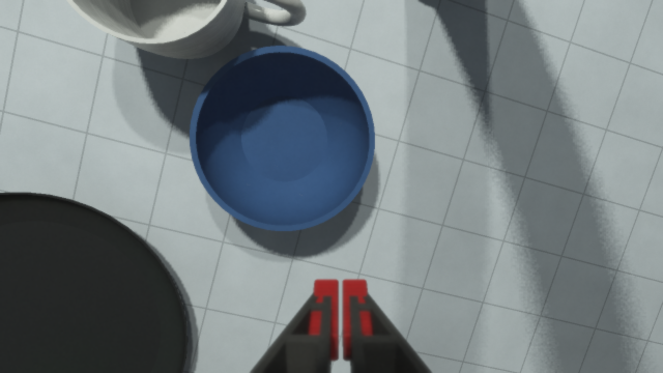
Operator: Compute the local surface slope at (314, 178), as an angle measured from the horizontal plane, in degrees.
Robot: 40°
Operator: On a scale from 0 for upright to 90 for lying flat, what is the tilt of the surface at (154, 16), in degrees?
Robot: 90°
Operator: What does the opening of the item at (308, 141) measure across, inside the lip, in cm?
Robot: 11 cm
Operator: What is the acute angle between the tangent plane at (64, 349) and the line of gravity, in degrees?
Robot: 90°
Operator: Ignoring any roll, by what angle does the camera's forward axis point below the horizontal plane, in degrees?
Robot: 79°
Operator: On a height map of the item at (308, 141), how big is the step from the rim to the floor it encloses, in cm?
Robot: 4 cm
